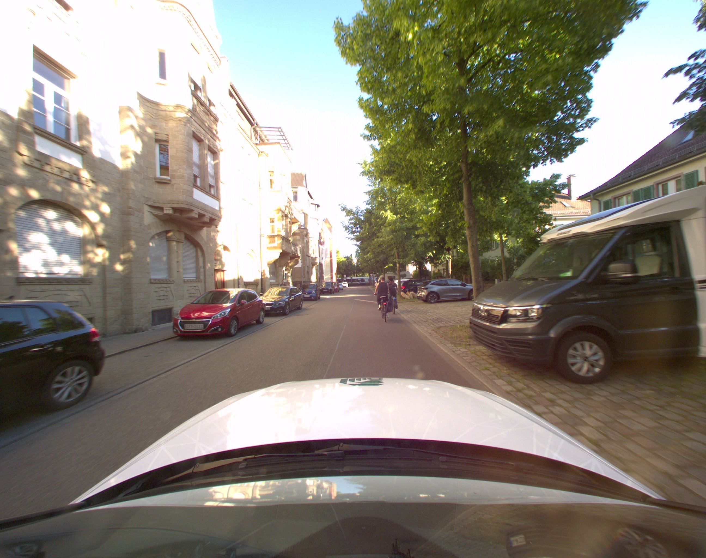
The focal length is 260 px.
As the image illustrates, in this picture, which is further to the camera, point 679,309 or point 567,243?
point 567,243

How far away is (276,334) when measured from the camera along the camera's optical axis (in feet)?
27.9

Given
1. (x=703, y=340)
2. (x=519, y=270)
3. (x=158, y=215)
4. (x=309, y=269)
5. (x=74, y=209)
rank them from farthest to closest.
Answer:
(x=309, y=269) > (x=158, y=215) > (x=74, y=209) > (x=519, y=270) > (x=703, y=340)

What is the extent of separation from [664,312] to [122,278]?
12.8 meters

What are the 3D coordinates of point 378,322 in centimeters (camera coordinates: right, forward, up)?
(77, 1013, -171)

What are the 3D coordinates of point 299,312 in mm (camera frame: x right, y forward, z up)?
(-3430, 15546, -2037)

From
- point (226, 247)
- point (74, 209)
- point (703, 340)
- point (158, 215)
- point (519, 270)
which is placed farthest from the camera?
point (226, 247)

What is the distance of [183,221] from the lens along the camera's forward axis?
1057 centimetres

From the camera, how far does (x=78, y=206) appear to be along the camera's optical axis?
7328 millimetres

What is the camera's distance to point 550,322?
12.1 ft

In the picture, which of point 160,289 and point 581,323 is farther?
point 160,289

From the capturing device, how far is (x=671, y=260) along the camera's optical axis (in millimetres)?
3673

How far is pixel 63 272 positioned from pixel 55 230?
43.2 inches

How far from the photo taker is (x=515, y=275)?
5.22 metres

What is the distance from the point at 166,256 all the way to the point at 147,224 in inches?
63.3

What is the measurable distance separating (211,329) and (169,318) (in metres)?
4.31

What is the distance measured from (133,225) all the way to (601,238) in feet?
39.6

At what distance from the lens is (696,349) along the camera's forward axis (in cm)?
357

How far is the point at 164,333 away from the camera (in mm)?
8877

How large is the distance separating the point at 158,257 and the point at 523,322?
11939 mm

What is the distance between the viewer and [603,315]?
3.63 meters

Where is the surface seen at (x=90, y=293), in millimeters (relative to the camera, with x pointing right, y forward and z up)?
(-7729, 7634, -451)

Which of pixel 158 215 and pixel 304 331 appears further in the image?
pixel 158 215
